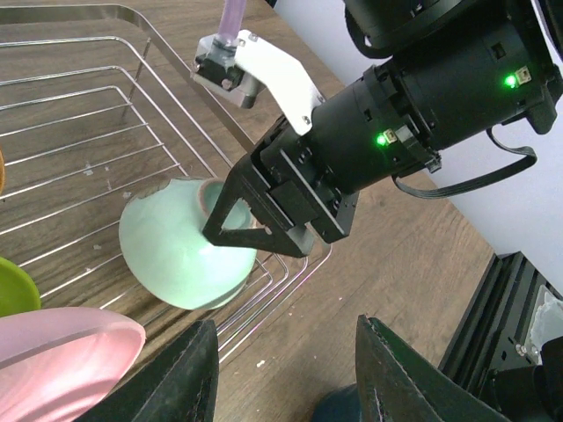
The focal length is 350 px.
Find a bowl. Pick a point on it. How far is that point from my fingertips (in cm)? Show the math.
Where the fingertips would meet: pixel (287, 339), depth ≈ 9.5 cm
Bowl: pixel (171, 255), depth ≈ 24.6 cm
Forward = object depth - fingertip depth = 24.6 - 9.5 = 15.1 cm
Right of the fingertips ≈ -8.1 cm
Down from the fingertips ≈ -0.5 cm
Distance = √(forward² + right² + down²) = √(15.1² + (-8.1)² + (-0.5)²) = 17.1 cm
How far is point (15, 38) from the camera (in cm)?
38.5
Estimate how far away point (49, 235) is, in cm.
29.9
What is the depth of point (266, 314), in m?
0.35
